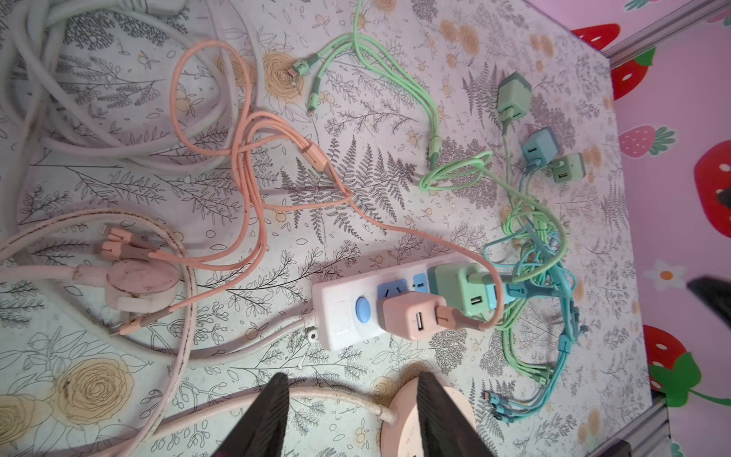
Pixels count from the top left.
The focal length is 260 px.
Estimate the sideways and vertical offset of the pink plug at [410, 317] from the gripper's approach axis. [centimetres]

right: 4.3 cm, down: 4.4 cm

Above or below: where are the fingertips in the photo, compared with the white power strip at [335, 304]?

below

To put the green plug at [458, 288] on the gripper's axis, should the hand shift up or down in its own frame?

down

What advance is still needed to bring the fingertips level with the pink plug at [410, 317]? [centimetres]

8.3 cm

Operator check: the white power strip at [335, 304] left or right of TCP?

left

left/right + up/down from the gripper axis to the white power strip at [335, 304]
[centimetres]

left: 1.3 cm, down: 5.1 cm

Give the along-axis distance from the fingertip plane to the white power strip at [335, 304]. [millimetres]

104 mm

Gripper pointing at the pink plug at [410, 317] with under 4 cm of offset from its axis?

nope

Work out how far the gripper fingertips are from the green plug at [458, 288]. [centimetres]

15.3 cm

